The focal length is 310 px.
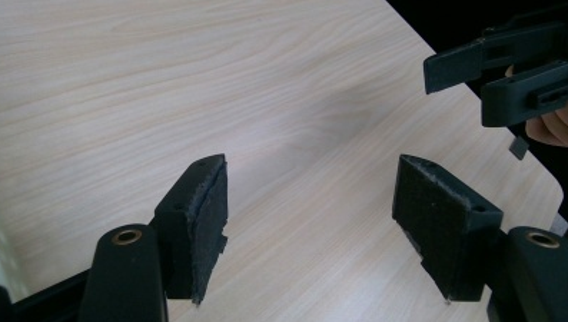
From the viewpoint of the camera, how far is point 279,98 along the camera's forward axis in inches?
12.04

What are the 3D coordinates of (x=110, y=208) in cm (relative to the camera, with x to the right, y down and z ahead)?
(-11.5, 3.1, 20.5)

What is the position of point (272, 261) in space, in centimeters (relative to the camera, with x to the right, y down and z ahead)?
(-0.8, 7.3, 22.8)

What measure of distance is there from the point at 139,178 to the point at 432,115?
13.42 inches

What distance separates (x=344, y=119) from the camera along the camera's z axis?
1.068 feet

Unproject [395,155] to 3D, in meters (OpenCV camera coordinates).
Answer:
(0.118, -0.006, 0.328)

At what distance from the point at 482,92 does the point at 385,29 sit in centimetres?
32.8

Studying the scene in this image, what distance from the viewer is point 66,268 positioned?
182mm

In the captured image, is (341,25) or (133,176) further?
(341,25)

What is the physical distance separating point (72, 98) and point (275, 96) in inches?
6.62

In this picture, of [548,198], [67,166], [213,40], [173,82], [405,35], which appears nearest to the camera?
[67,166]

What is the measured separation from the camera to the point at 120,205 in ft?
0.684

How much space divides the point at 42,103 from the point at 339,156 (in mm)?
243

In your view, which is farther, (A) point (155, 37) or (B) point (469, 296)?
(A) point (155, 37)

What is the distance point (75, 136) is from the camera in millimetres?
218

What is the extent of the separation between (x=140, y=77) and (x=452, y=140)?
0.349 meters

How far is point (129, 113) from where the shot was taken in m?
0.241

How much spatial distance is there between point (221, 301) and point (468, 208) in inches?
7.22

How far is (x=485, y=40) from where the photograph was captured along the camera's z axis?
19.9 centimetres

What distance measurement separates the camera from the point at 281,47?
341 millimetres

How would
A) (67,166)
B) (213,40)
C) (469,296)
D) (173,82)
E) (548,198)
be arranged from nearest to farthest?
(469,296), (67,166), (173,82), (213,40), (548,198)

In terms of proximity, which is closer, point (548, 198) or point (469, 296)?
point (469, 296)

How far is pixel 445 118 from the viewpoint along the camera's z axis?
1.292 ft
